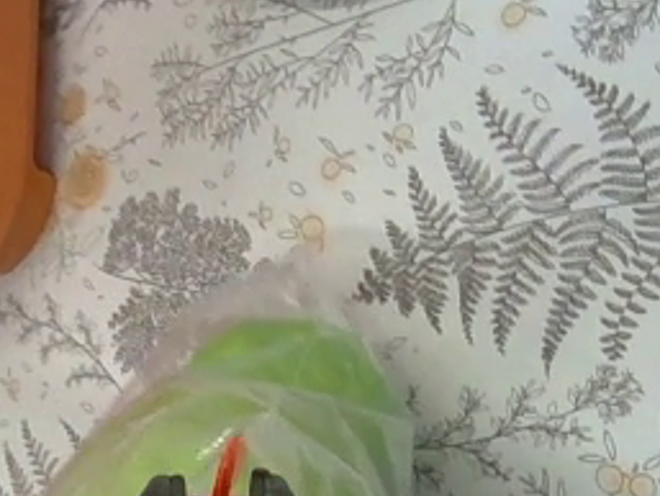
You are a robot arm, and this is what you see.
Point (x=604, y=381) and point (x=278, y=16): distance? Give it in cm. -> They're about 20 cm apart.
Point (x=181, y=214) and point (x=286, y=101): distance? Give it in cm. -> They're about 7 cm apart.
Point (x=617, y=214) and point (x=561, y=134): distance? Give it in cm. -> They're about 3 cm apart.
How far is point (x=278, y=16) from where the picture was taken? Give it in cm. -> Its depth is about 43 cm.
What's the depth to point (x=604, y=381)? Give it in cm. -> Maybe 33 cm.
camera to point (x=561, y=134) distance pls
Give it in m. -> It's about 0.35 m away.
